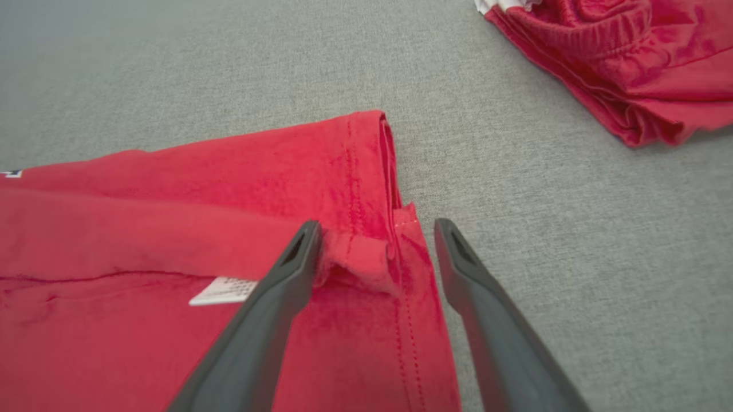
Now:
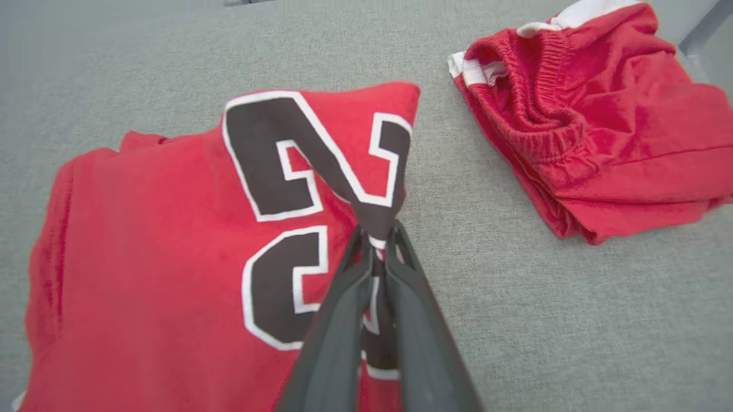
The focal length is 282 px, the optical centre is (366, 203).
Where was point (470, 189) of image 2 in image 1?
[524, 109]
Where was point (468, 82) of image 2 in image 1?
[505, 7]
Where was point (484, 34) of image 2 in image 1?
out of view
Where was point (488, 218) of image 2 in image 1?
[551, 135]
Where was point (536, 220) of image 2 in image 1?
[603, 134]
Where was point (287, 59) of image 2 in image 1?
[304, 13]
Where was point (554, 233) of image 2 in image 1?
[625, 144]
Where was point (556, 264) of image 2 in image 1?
[635, 174]
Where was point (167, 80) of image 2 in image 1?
[178, 41]
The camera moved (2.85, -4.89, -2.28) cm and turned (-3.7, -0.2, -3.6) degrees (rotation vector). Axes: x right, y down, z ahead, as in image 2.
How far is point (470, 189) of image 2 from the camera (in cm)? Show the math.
Match in image 1: (524, 109)
Lens distortion: small
With the camera's turn undone = (524, 109) rotated by (3.7, 0.2, 3.6) degrees = (535, 99)
Shift in y = 99 - 189 = -90 px
Pixels from centre = 99 - 203 = -104 px
Depth = (focal length * move down - pixels from centre * move ahead) / shift = (282 * (-4.89) - (-104) * (-2.28)) / (-90) = (-1378.98 - 237.12) / (-90) = -1616.1 / (-90) = 18.0 cm
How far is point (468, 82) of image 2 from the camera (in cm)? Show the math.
Match in image 1: (505, 7)
Lens distortion: small
With the camera's turn undone = (505, 7) rotated by (3.7, 0.2, 3.6) degrees = (526, -12)
Shift in y = -12 - 82 = -94 px
Pixels from centre = -12 - 203 = -215 px
Depth = (focal length * move down - pixels from centre * move ahead) / shift = (282 * (-4.89) - (-215) * (-2.28)) / (-94) = (-1378.98 - 490.2) / (-94) = -1869.18 / (-94) = 19.9 cm
